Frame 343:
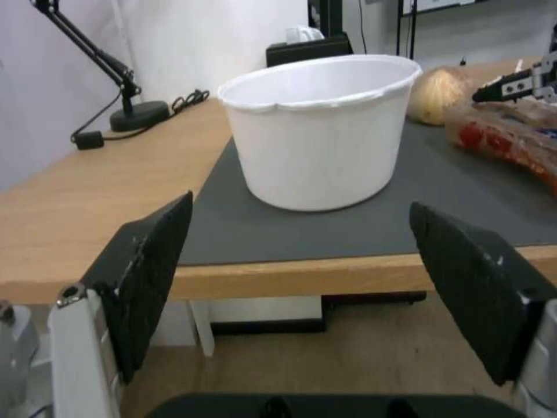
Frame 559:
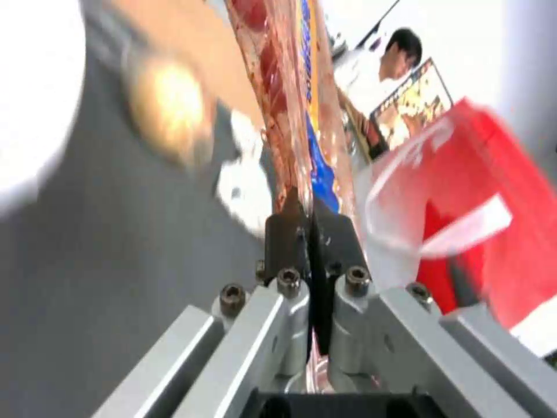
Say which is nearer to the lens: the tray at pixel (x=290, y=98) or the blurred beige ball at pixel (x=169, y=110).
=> tray
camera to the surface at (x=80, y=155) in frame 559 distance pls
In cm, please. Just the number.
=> 20.4
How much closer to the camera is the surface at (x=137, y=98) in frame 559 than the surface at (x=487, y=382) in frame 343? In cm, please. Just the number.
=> 70.0
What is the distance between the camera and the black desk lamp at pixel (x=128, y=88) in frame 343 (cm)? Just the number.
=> 67.7
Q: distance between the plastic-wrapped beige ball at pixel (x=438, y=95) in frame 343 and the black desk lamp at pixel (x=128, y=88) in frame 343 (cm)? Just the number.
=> 65.7
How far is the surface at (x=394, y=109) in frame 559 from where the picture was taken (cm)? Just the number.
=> 149.2
